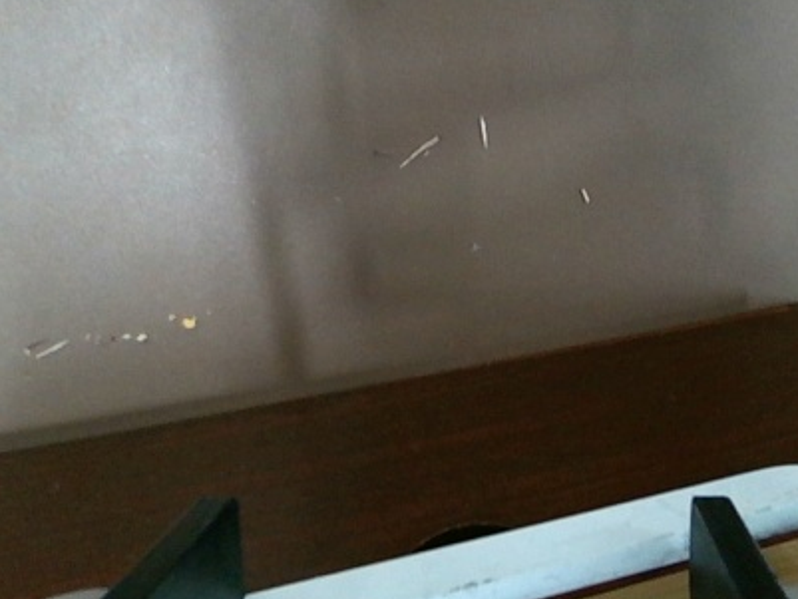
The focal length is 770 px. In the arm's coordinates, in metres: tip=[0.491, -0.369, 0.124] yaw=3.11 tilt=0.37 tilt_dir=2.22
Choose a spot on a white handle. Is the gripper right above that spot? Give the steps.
White handle: at (546, 564)
Going straight down, the gripper lands at: (463, 517)
Gap right in the image ≈ 0.014 m
Gap up in the image ≈ -0.001 m
Image right, in the arm's axes = (cos(yaw), sin(yaw)) = (cos(3.11), sin(3.11)) = (-1.000, 0.032)
Image up, in the arm's axes = (-sin(yaw), cos(yaw)) = (-0.032, -1.000)
Move = gap right * image right + gap up * image up = 0.014 * (-1.000, 0.032) + (-0.001) * (-0.032, -1.000) = (-0.014, 0.001) m
Goal = tip + move = (0.491, -0.369) + (-0.014, 0.001) = (0.477, -0.368) m
Length of the move = sqrt((-0.014)^2 + 0.001^2) = 0.014 m
Lined up (within 0.02 m)? 0.014 < 0.02, so yes
